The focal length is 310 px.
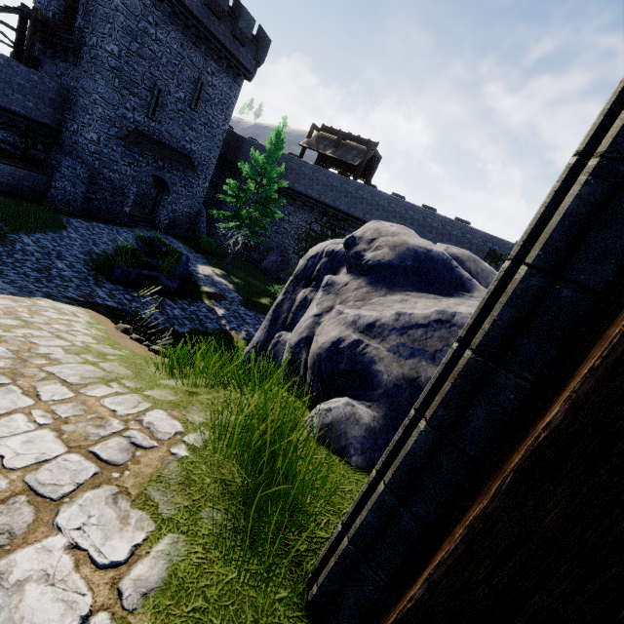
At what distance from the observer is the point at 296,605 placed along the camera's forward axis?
1.55 metres

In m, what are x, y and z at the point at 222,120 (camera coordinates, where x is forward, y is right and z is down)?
(25.67, -7.34, -15.76)

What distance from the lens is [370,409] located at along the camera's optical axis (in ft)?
9.58

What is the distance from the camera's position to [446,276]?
4.81 metres

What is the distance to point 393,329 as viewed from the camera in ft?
11.3

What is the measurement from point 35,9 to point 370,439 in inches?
1118

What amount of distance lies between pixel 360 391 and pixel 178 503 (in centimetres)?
184

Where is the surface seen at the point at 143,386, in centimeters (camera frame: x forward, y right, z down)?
(290, -156, 69)

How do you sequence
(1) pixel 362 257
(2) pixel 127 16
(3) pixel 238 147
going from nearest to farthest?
(1) pixel 362 257 < (2) pixel 127 16 < (3) pixel 238 147

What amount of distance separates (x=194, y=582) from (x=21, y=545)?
0.75 metres

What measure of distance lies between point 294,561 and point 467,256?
5578 millimetres

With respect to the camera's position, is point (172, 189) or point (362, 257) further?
point (172, 189)

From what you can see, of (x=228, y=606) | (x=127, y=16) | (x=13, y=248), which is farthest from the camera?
(x=127, y=16)

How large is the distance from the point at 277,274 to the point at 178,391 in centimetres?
2723

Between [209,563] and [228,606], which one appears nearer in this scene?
[228,606]

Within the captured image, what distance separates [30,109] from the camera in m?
18.7

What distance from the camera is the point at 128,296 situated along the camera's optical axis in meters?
11.7

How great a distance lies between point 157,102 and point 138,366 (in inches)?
962

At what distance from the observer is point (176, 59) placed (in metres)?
20.8

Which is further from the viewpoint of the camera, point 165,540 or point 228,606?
point 165,540

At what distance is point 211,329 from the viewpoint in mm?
13070

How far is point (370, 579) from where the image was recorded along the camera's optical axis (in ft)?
4.58

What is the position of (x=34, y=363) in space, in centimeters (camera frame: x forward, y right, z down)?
(283, -252, 46)
